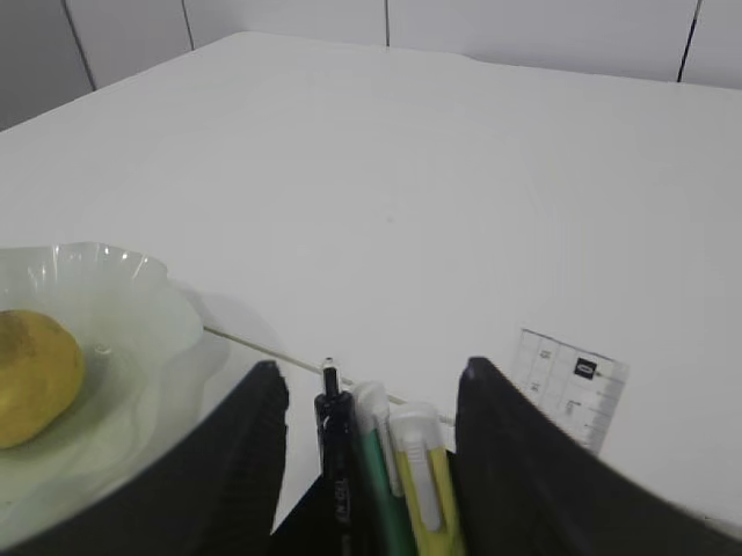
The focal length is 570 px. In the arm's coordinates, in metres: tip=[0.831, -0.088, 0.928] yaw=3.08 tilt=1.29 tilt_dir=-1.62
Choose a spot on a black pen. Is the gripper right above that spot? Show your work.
Black pen: at (336, 439)
Spot straight below the gripper: (373, 537)
Offset right in the image ≈ -0.009 m
Offset up in the image ≈ 0.016 m
Image right, in the arm's axes = (cos(yaw), sin(yaw)) = (cos(3.08), sin(3.08)) = (-0.998, 0.062)
Image up, in the arm's axes = (-sin(yaw), cos(yaw)) = (-0.062, -0.998)
Move = offset right * image right + offset up * image up = -0.009 * (-0.998, 0.062) + 0.016 * (-0.062, -0.998) = (0.008, -0.017) m
Goal = tip + move = (0.831, -0.088) + (0.008, -0.017) = (0.839, -0.105) m
Distance to move = sqrt(0.008^2 + (-0.017)^2) = 0.019 m
Lined up (within 0.02 m)? 0.019 < 0.02, so yes
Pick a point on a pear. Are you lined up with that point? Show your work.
Pear: at (36, 375)
Spot straight below the gripper: (373, 537)
Offset right in the image ≈ -0.171 m
Offset up in the image ≈ 0.114 m
Image right, in the arm's axes = (cos(yaw), sin(yaw)) = (cos(3.08), sin(3.08)) = (-0.998, 0.062)
Image up, in the arm's axes = (-sin(yaw), cos(yaw)) = (-0.062, -0.998)
Move = offset right * image right + offset up * image up = -0.171 * (-0.998, 0.062) + 0.114 * (-0.062, -0.998) = (0.164, -0.124) m
Goal = tip + move = (0.831, -0.088) + (0.164, -0.124) = (0.995, -0.212) m
Distance to move = sqrt(0.164^2 + (-0.124)^2) = 0.206 m
Lined up (within 0.02 m)? 0.206 >= 0.02, so no
